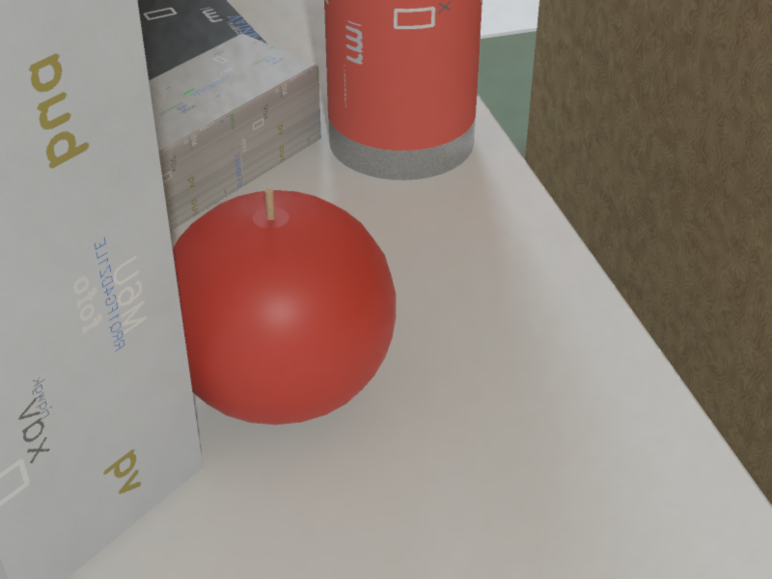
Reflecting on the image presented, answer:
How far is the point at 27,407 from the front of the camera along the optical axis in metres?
0.302

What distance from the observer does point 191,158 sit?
18.47 inches

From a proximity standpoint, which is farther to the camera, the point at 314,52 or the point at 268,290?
the point at 314,52

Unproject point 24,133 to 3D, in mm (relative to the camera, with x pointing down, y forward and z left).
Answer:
(-35, 266, 81)

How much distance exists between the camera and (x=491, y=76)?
208.8cm

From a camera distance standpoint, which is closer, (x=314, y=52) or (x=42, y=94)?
(x=42, y=94)

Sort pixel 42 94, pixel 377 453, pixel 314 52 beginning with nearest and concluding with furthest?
pixel 42 94
pixel 377 453
pixel 314 52

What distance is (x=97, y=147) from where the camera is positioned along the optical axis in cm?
28.5

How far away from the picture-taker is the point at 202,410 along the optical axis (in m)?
0.399

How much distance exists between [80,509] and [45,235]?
0.092m

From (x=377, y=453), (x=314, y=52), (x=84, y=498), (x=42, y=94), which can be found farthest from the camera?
(x=314, y=52)

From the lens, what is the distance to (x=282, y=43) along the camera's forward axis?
23.76 inches

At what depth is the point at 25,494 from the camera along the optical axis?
31.5 centimetres

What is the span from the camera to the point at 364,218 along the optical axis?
485mm

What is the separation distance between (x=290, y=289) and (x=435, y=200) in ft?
0.523

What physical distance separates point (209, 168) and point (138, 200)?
17.8cm

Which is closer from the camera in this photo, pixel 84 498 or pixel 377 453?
pixel 84 498

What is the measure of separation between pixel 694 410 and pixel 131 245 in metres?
0.200

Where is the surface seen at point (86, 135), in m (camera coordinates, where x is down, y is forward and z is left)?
(-0.037, 0.281, 0.071)

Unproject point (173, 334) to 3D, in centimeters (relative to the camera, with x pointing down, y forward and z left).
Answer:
(1.3, 33.8, 6.1)

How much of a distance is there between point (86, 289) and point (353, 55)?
8.23 inches

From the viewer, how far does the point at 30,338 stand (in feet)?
0.961

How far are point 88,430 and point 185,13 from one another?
1.043 feet
